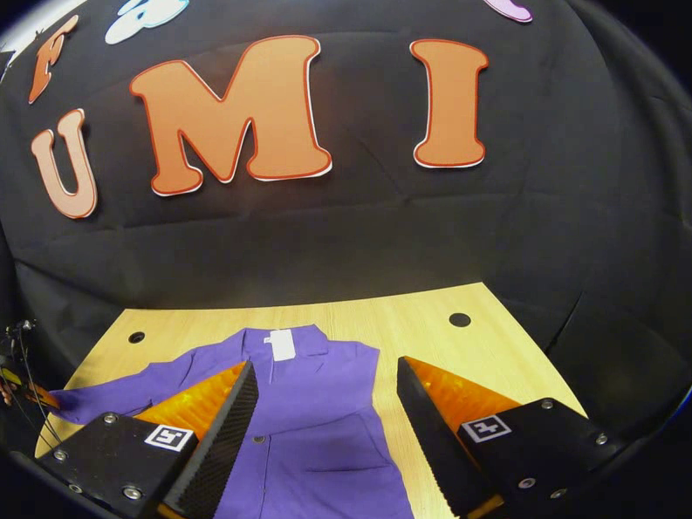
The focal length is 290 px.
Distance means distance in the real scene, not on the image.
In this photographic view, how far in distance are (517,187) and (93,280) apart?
1.132 m

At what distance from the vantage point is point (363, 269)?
2.066 ft

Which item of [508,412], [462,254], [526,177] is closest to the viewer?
[508,412]

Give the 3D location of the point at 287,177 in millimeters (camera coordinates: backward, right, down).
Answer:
(-462, -100, -162)

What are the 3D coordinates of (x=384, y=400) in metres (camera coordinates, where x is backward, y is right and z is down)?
(-0.427, 0.073, 0.276)

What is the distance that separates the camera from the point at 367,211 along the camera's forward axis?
1.747 feet

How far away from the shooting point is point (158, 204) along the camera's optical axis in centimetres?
46.1

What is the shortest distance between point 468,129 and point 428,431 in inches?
20.80

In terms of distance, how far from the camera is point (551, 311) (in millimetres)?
776

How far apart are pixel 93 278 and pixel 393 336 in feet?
2.681

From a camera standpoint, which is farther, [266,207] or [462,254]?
[462,254]

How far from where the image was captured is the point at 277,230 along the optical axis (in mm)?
537

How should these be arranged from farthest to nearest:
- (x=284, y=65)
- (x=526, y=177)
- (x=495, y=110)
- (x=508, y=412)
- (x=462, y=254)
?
1. (x=462, y=254)
2. (x=526, y=177)
3. (x=495, y=110)
4. (x=284, y=65)
5. (x=508, y=412)

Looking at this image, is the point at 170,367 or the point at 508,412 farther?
the point at 170,367

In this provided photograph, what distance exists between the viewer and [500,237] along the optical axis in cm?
61.8

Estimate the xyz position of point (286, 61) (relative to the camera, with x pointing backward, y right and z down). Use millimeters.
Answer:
(-326, -82, -349)

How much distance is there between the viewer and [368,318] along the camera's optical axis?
63.9cm

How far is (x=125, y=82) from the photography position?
0.285 meters

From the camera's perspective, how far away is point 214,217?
0.498 meters

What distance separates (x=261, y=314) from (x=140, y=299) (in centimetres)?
36.2

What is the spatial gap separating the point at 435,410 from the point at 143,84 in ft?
1.980

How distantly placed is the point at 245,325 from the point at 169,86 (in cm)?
60.5
